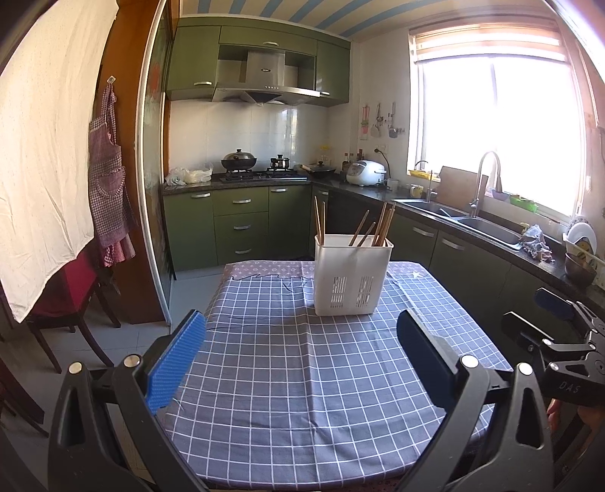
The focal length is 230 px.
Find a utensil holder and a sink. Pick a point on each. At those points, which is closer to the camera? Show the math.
Utensil holder: at (354, 274), depth ≈ 42.6 cm
Sink: at (488, 227), depth ≈ 99.6 cm
Compare the depths: 42.6 < 99.6
Closer: utensil holder
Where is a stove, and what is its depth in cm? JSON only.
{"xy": [261, 175], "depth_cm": 203.2}
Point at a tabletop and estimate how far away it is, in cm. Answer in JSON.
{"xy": [303, 379], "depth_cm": 31.8}
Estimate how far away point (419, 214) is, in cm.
104.7
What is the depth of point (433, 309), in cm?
47.6
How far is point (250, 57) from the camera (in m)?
1.55
